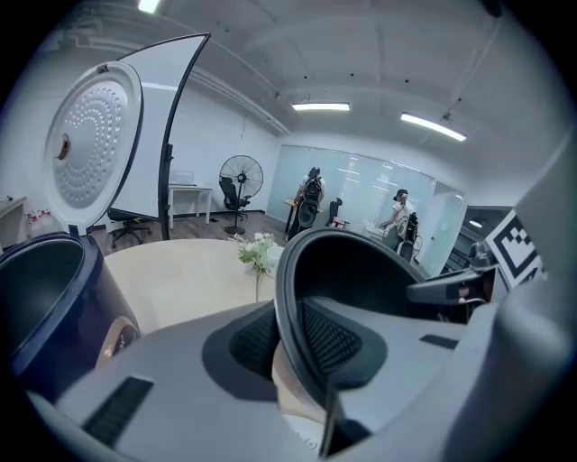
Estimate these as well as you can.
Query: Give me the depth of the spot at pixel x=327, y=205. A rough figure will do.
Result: 349 centimeters
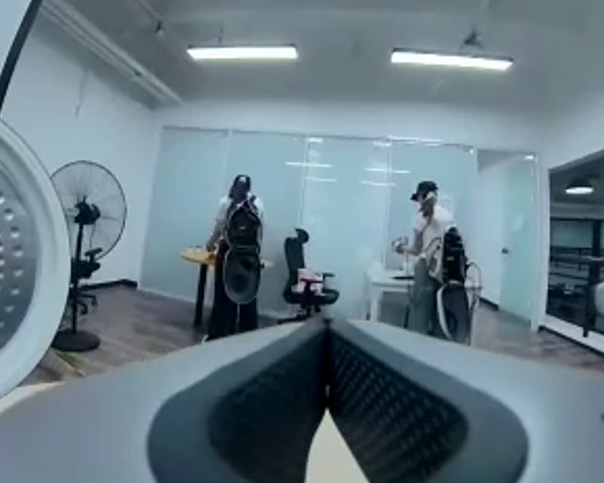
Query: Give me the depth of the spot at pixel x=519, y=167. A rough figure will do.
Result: 377 centimeters
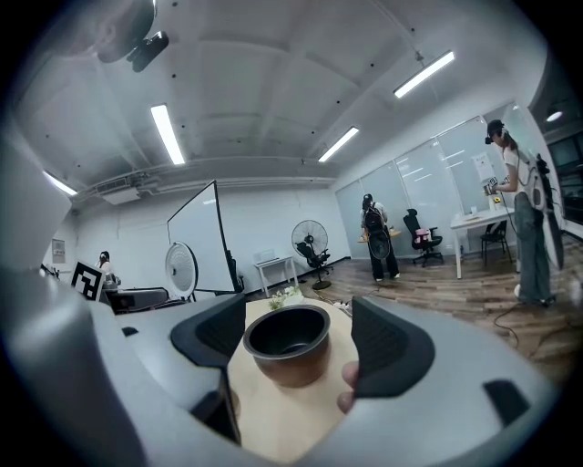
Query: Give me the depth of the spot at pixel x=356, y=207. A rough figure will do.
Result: 385 centimeters
